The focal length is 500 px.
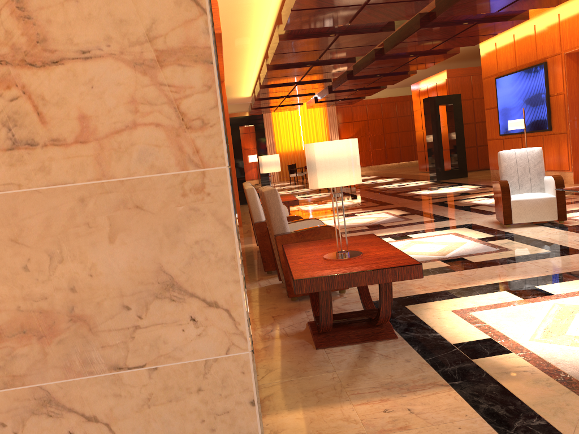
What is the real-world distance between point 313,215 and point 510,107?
581 cm

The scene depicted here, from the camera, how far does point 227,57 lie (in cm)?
1407

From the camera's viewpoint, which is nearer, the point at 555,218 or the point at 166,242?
the point at 166,242

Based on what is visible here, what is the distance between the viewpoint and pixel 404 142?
1050 inches

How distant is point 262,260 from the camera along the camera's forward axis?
205 inches

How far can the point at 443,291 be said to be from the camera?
4.01m

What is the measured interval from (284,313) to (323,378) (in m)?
1.23

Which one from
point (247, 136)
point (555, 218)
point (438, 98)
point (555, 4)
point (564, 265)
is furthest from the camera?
point (247, 136)

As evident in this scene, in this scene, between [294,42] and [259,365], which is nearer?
[259,365]

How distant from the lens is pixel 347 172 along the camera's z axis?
3011 millimetres

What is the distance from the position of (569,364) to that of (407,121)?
25.0 m

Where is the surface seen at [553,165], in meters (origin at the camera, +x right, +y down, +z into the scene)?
(5.67, -0.67, 10.76)

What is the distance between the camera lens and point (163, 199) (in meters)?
1.55

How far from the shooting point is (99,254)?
153 centimetres

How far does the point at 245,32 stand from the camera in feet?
38.1

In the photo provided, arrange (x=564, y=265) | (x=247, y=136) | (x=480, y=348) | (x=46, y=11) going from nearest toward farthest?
(x=46, y=11) < (x=480, y=348) < (x=564, y=265) < (x=247, y=136)

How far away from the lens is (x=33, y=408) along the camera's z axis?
1.54m

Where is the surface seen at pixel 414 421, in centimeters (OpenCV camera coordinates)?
(54, 98, 218)

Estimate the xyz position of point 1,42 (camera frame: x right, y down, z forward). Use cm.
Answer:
(-84, -45, 146)

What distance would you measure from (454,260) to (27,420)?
4225mm

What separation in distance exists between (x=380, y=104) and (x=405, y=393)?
2499 centimetres

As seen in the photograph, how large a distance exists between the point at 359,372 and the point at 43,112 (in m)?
2.05

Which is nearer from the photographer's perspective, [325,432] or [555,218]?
[325,432]
